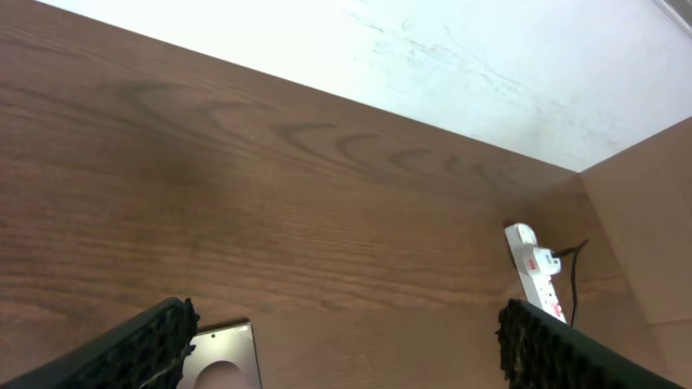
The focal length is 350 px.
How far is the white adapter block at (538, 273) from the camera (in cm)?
57.8
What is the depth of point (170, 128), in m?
0.415
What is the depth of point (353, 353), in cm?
40.9
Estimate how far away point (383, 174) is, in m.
0.572
